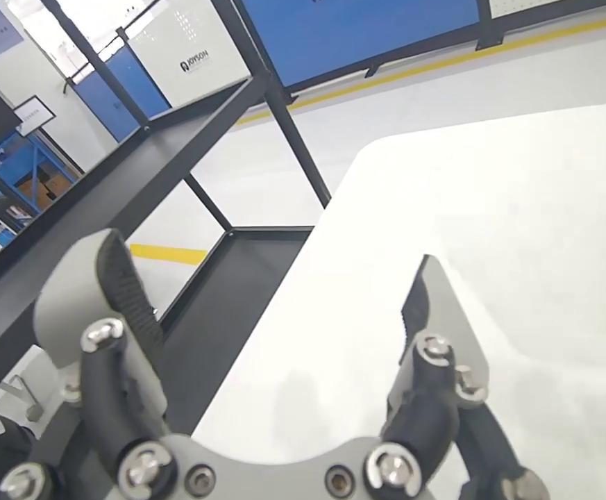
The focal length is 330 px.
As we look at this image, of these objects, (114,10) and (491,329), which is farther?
(114,10)

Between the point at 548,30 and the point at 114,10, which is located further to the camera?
the point at 114,10

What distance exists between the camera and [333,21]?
205.5 centimetres

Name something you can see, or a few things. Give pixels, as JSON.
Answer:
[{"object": "black shelf rack", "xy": [152, 160]}]

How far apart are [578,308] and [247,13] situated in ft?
8.847

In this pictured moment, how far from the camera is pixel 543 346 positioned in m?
0.189

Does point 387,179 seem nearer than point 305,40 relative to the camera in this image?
Yes

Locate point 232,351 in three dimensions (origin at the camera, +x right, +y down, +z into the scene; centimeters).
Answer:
(-13.4, 19.6, 63.1)

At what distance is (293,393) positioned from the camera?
235 mm

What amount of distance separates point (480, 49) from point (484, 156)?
2020 millimetres

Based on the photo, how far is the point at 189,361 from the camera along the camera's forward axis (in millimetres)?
664

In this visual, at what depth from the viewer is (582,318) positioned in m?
0.190

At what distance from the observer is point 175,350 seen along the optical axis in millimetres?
704

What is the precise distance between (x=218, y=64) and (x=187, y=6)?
0.457 m

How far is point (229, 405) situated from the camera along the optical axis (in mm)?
248

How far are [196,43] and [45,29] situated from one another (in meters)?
2.201

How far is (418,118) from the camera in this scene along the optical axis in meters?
1.644

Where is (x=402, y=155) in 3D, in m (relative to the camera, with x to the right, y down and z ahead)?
(0.110, -0.104, 0.374)
